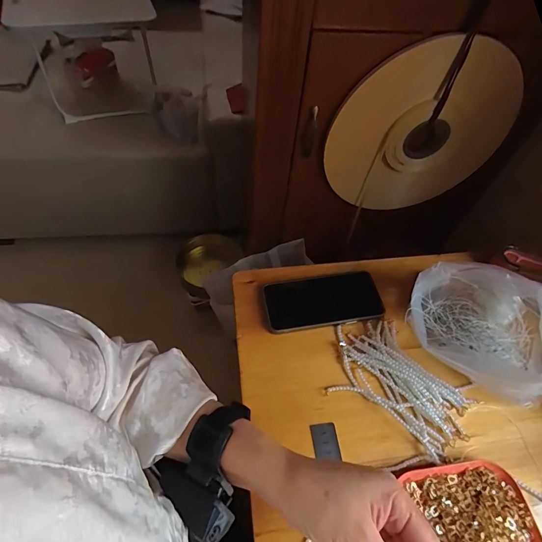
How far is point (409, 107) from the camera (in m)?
0.679
